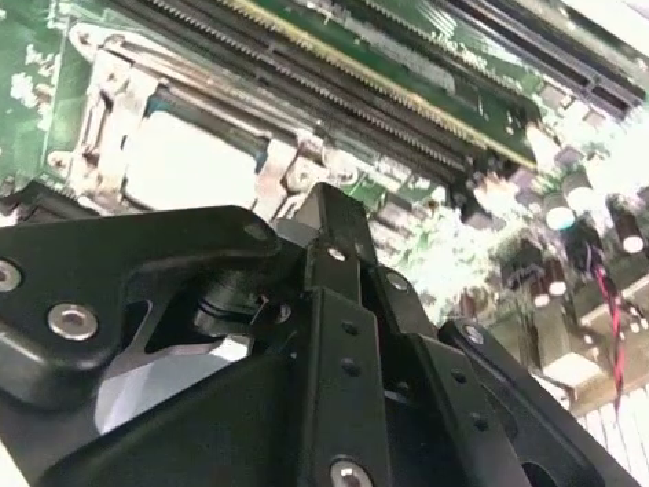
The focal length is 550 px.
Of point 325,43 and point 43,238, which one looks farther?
point 325,43

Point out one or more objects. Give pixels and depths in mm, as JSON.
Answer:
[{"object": "cpu", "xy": [187, 161], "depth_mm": 187}]

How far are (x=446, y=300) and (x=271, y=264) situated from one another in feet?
0.419

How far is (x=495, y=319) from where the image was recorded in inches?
8.92

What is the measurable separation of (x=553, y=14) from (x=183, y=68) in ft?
0.393

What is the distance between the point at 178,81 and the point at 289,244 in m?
0.077

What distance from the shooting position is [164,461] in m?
0.062

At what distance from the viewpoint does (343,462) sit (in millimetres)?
65

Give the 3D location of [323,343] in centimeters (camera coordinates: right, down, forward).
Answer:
(0.0, 1.5, 8.4)

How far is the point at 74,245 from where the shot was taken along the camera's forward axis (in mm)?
81

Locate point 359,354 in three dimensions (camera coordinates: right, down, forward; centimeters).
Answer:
(0.5, 1.7, 8.6)

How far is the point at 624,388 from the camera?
0.628 feet

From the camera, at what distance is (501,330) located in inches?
8.99

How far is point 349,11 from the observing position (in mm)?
144

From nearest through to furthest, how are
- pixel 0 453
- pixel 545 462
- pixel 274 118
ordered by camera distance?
pixel 0 453 < pixel 545 462 < pixel 274 118

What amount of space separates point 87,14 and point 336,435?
0.154 metres

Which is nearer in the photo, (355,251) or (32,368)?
(32,368)

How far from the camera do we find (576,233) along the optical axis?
0.191 m
